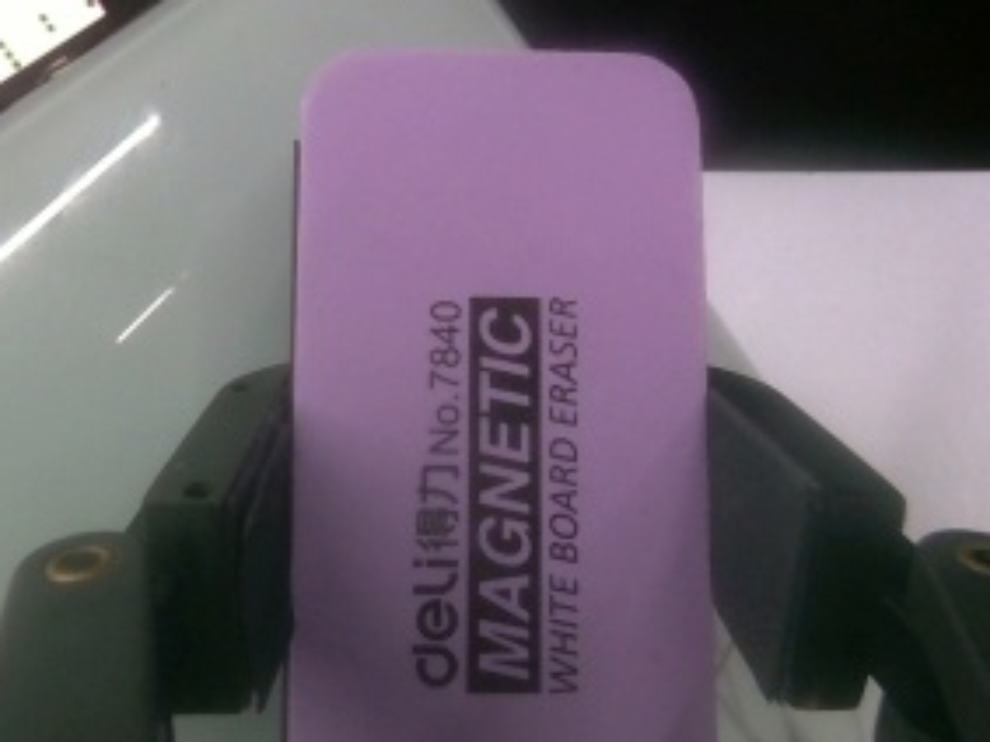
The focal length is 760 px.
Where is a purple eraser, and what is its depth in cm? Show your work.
Pixel: (501, 670)
Opposite edges: (295, 423), (701, 423)
Apparent size = 701 − 295 = 406 px
Real size ≈ 4.4 cm
Depth = focal length × real size / apparent size = 760 × 4.4 / 406 = 8.2 cm
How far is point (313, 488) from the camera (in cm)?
8.1
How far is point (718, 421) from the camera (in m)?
0.080
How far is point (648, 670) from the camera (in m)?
0.080
